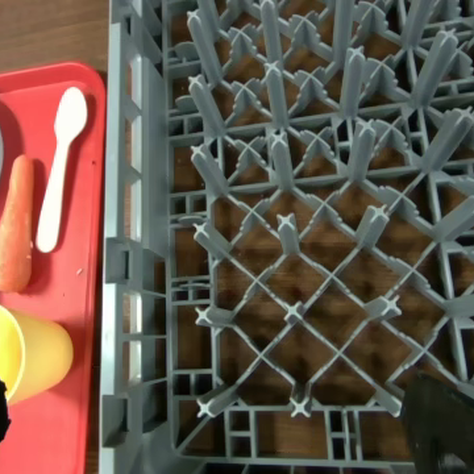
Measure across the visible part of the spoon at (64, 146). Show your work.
Real span: about 15.7 cm
Edges: (39, 249), (78, 90)
Span in the image = sqrt((78 - 39)^2 + (249 - 90)^2) = 164 px
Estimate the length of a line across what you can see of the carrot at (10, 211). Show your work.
Real span: about 11.9 cm
Edges: (8, 291), (12, 166)
Span in the image = sqrt((12 - 8)^2 + (291 - 166)^2) = 125 px
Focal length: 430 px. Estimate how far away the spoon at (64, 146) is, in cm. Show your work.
Depth = focal length * real span / span in the image = 430 * 15.7 / 164 = 41.2 cm
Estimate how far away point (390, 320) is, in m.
0.304
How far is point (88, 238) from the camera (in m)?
0.383
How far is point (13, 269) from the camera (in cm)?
36.8
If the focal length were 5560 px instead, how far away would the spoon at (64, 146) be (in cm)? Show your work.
Depth = focal length * real span / span in the image = 5560 * 15.7 / 164 = 532.3 cm
